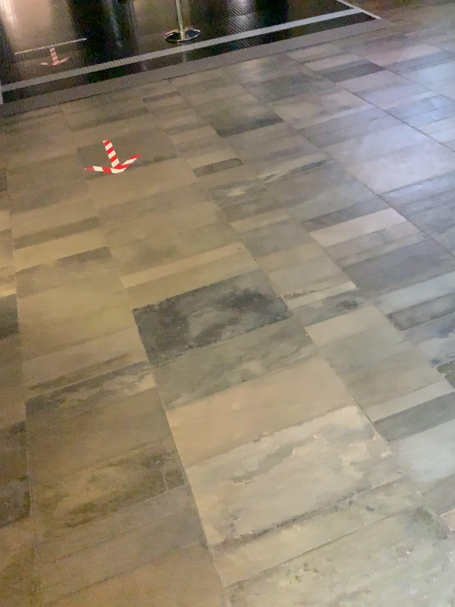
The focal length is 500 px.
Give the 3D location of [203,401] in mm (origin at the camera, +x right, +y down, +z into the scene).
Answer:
(-78, 356, 1732)

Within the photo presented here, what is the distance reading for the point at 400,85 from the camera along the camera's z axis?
143 inches

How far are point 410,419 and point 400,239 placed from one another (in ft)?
3.22

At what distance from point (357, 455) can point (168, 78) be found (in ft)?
12.4

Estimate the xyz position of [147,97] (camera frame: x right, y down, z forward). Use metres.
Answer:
(-0.64, -1.61, 4.06)

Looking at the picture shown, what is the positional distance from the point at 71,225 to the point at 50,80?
2.51m

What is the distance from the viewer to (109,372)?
1882 mm

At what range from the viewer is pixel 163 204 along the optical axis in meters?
2.75

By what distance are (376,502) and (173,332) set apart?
38.4 inches

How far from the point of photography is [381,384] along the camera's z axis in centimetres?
170

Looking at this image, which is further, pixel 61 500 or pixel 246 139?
pixel 246 139

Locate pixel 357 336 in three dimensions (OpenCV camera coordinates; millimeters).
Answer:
(490, 148, 1878)

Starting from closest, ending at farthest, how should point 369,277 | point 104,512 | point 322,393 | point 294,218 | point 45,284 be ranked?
point 104,512 < point 322,393 < point 369,277 < point 45,284 < point 294,218

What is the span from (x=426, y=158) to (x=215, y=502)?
7.34 ft

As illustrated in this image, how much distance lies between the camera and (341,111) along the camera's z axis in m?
3.43

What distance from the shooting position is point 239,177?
2.88m

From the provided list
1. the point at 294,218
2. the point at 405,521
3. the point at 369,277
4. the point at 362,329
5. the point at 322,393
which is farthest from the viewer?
the point at 294,218

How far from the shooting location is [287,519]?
139 cm

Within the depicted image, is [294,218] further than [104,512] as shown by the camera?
Yes

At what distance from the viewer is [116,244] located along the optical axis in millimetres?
2514

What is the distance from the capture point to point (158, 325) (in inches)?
80.6

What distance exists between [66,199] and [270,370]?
1763 mm

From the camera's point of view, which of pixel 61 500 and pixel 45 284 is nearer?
pixel 61 500
